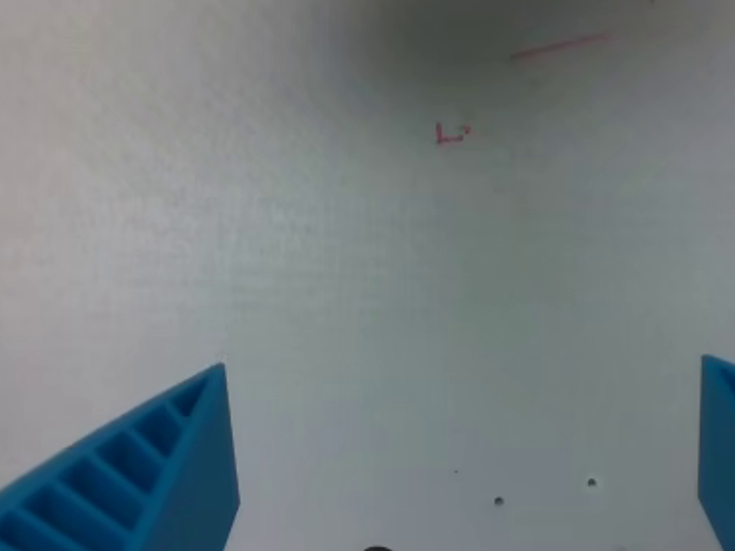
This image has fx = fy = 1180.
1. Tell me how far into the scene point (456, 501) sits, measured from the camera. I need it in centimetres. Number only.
42.6
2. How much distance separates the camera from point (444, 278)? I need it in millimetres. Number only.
398
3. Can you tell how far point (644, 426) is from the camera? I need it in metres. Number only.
0.411
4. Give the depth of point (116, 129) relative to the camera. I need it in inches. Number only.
15.3
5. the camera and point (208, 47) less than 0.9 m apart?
yes
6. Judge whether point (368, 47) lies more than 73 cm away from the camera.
no
